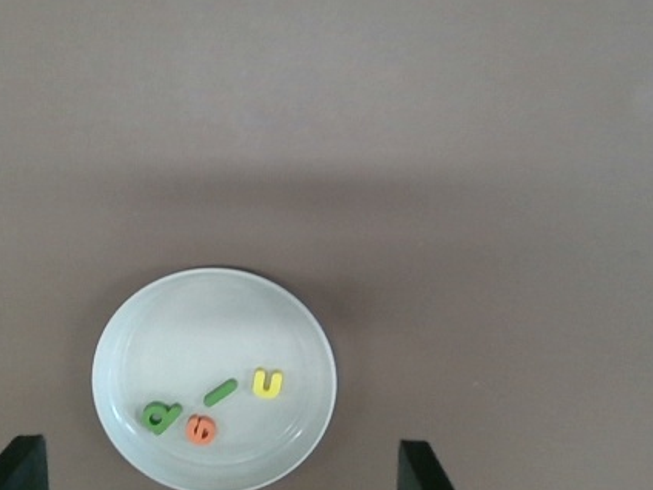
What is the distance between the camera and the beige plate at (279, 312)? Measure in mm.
493 mm.
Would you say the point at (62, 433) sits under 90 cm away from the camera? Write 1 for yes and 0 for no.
1
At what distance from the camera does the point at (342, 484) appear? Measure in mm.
535 mm.
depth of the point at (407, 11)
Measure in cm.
46.1 cm.
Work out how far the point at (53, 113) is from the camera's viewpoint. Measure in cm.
45.3 cm.
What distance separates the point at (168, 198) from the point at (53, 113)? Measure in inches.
4.5 in.
